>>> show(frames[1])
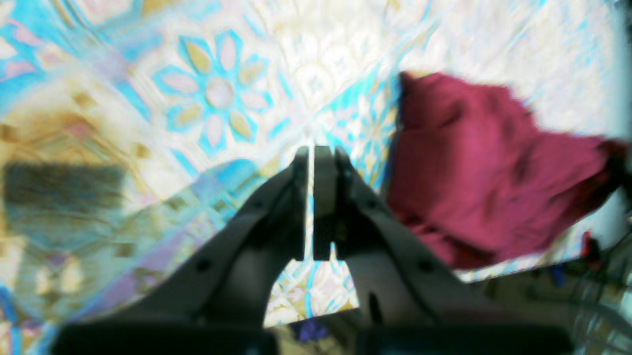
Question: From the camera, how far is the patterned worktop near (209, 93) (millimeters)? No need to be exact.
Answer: 153 mm.

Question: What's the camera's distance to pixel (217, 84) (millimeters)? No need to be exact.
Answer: 155 mm.

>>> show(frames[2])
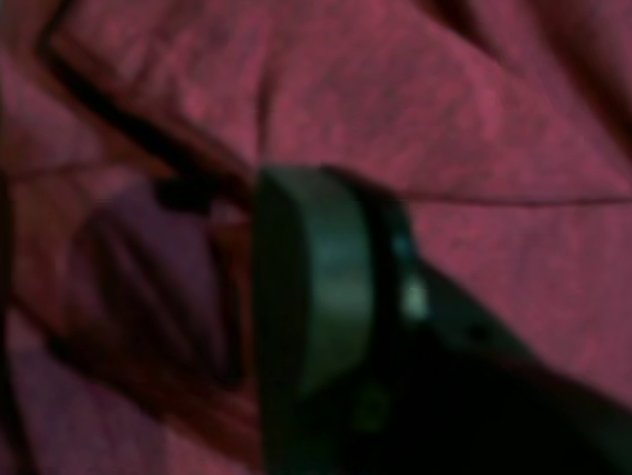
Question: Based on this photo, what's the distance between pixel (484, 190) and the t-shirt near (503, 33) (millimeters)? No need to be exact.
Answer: 35 mm.

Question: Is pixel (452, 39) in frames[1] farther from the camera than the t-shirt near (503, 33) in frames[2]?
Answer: Yes.

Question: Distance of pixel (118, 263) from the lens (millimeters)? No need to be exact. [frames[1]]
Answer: 139 mm.

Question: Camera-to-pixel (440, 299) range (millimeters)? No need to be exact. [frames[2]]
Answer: 92 mm.

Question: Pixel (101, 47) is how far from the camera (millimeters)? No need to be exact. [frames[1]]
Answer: 126 mm.

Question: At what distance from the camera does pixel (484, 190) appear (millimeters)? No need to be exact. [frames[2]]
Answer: 181 mm.

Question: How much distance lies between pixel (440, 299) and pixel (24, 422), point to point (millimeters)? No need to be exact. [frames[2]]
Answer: 92 mm.

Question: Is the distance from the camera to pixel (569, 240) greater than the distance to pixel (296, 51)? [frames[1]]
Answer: Yes.

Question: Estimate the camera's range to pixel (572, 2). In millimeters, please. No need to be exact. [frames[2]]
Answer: 187 mm.

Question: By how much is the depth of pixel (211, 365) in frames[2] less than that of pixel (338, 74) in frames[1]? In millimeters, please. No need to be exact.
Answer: 42 mm.

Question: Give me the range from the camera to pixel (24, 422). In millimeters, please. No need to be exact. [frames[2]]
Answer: 141 mm.

